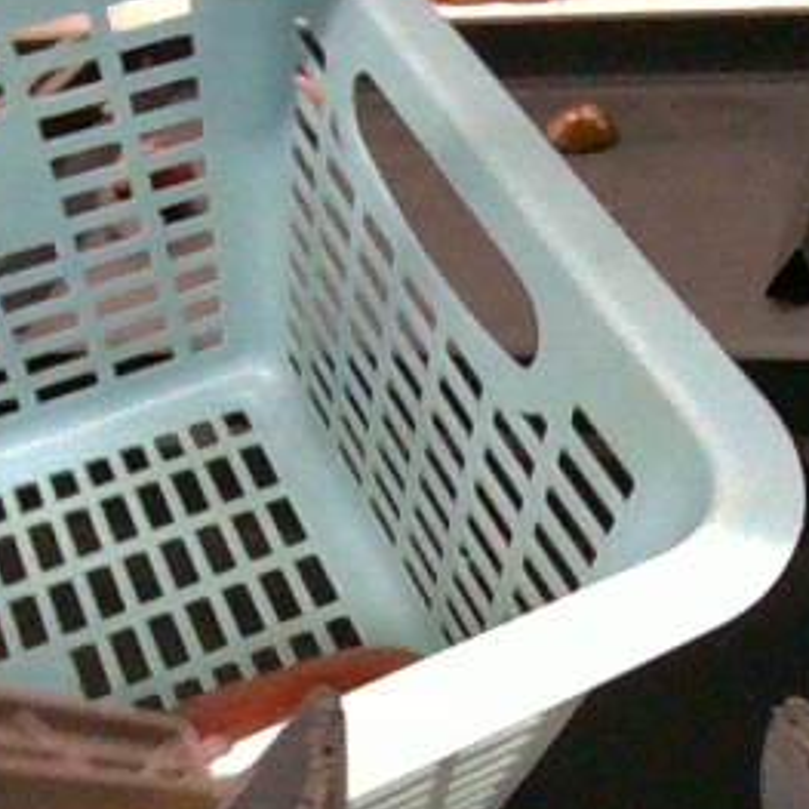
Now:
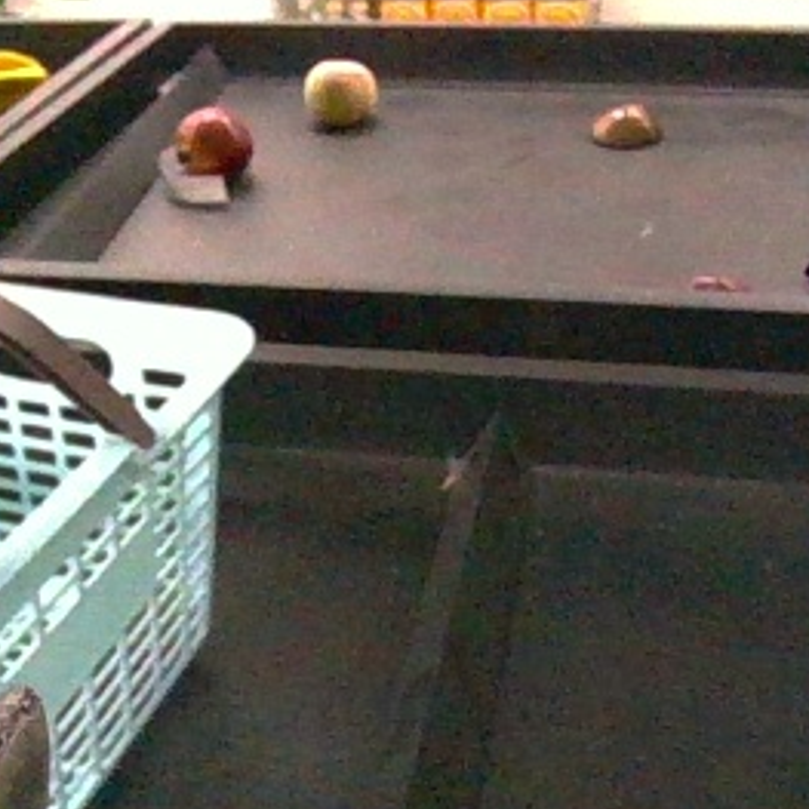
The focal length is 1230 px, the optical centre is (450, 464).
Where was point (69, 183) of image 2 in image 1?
hidden
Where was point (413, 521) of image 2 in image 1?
hidden
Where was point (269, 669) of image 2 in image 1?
hidden
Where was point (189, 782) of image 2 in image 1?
out of view
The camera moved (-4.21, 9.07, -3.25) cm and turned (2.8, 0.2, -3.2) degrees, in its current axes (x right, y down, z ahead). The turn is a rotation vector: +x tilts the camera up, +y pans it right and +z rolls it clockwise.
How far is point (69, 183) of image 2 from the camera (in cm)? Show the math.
Match in image 1: hidden, so can't triangulate
Estimated depth ≈ 129.4 cm
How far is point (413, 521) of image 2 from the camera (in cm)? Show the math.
Match in image 1: hidden, so can't triangulate
Estimated depth ≈ 78.3 cm
